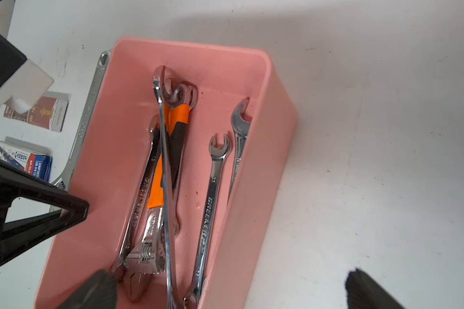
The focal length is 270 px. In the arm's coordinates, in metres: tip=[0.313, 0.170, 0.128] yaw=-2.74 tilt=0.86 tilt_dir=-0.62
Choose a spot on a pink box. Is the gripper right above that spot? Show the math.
Pink box: pixel (231, 74)
Where the gripper would land: (309, 243)
Offset right in the image ≈ -0.043 m
Offset up in the image ≈ 0.123 m
Image right, in the arm's axes = (cos(yaw), sin(yaw)) = (cos(-2.74), sin(-2.74)) = (-0.920, -0.391)
Image up, in the arm's axes = (-sin(yaw), cos(yaw)) = (0.391, -0.920)
Move = offset right · image right + offset up · image up = -0.043 · (-0.920, -0.391) + 0.123 · (0.391, -0.920) = (0.088, -0.096) m
New position = tip + move = (0.313, 0.170) + (0.088, -0.096) = (0.401, 0.074) m
Distance to move = √(0.088² + (-0.096)²) = 0.130 m
Lined up (within 0.02 m)? 0.130 ≥ 0.02, so no
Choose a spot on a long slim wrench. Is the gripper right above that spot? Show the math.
Long slim wrench: pixel (218, 152)
Where the gripper would land: (309, 243)
Offset right in the image ≈ -0.077 m
Offset up in the image ≈ 0.071 m
Image right, in the arm's axes = (cos(yaw), sin(yaw)) = (cos(-2.74), sin(-2.74)) = (-0.920, -0.391)
Image up, in the arm's axes = (-sin(yaw), cos(yaw)) = (0.391, -0.920)
Move = offset right · image right + offset up · image up = -0.077 · (-0.920, -0.391) + 0.071 · (0.391, -0.920) = (0.099, -0.035) m
New position = tip + move = (0.313, 0.170) + (0.099, -0.035) = (0.412, 0.135) m
Distance to move = √(0.099² + (-0.035)²) = 0.105 m
Lined up (within 0.02 m)? 0.105 ≥ 0.02, so no
